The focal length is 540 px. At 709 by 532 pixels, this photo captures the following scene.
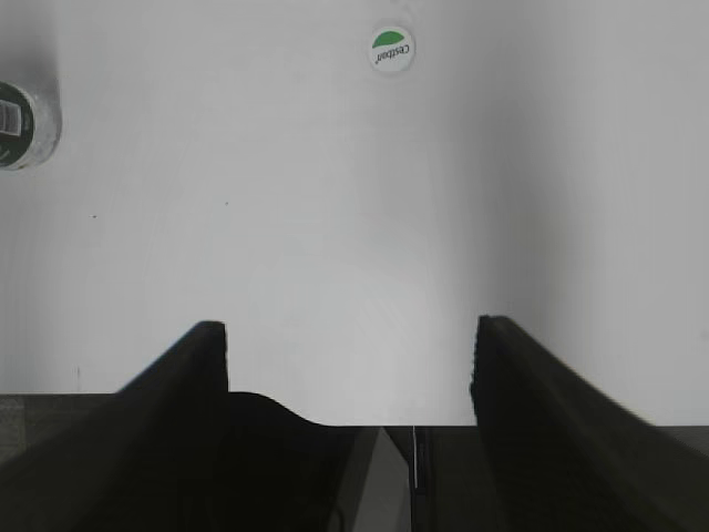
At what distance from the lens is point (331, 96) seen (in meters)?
0.37

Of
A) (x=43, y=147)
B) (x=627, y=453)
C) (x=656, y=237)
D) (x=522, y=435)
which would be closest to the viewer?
(x=627, y=453)

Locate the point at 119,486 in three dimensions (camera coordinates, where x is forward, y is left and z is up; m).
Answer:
(0.068, 0.030, -0.030)

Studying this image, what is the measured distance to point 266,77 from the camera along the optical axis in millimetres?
371

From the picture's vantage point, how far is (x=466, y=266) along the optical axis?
36.1 cm

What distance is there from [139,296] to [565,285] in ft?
0.97

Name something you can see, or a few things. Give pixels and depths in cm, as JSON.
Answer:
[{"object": "cap", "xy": [392, 50], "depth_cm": 35.2}, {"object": "bottle", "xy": [26, 123], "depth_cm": 35.7}]

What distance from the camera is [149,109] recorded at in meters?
0.38

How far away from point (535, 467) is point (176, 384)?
6.0 cm

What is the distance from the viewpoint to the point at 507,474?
0.10 m

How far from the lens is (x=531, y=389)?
0.09 metres

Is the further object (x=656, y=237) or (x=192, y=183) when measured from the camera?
(x=192, y=183)

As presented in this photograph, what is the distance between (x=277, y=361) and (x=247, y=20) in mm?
235

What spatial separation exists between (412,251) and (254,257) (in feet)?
0.36

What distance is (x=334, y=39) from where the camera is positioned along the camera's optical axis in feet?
1.19

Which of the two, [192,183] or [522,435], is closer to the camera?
[522,435]

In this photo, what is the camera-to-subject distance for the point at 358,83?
14.28 inches

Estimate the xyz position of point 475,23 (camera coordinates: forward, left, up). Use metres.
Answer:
(0.350, -0.076, 0.142)
